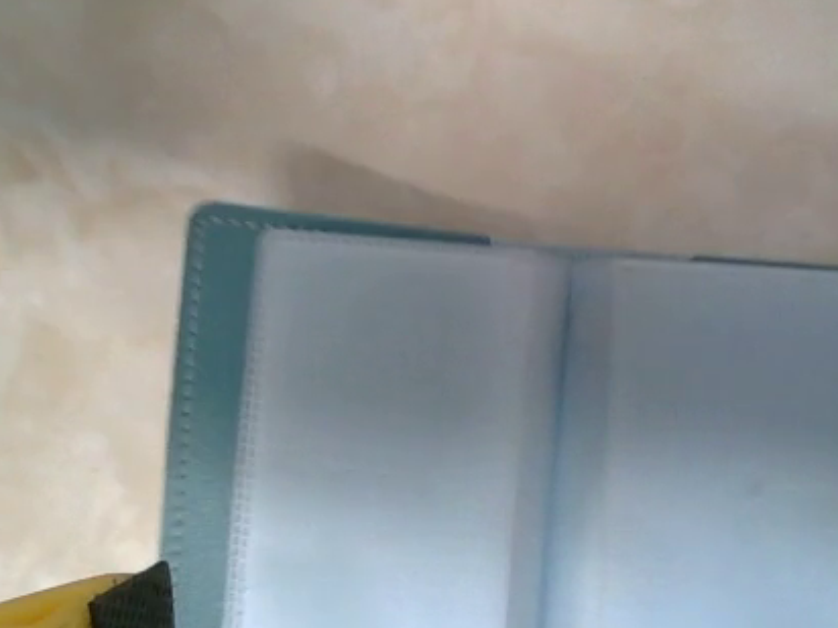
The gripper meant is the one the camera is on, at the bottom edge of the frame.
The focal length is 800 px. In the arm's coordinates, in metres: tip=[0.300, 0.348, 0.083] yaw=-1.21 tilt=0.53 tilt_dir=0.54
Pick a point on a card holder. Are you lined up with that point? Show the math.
Card holder: pixel (568, 507)
Going straight down, the gripper lands at: (543, 513)
Gap right in the picture ≈ 0.006 m
Gap up in the picture ≈ 0.001 m
Picture right, in the arm's axes = (cos(yaw), sin(yaw)) = (cos(-1.21), sin(-1.21)) = (0.353, -0.936)
Picture up, in the arm's axes = (-sin(yaw), cos(yaw)) = (0.936, 0.353)
Move = gap right * picture right + gap up * picture up = 0.006 * (0.353, -0.936) + 0.001 * (0.936, 0.353) = (0.003, -0.005) m
New position = tip + move = (0.300, 0.348) + (0.003, -0.005) = (0.303, 0.343) m
Distance to move = sqrt(0.003^2 + (-0.005)^2) = 0.006 m
Lined up (within 0.02 m)? 0.006 < 0.02, so yes
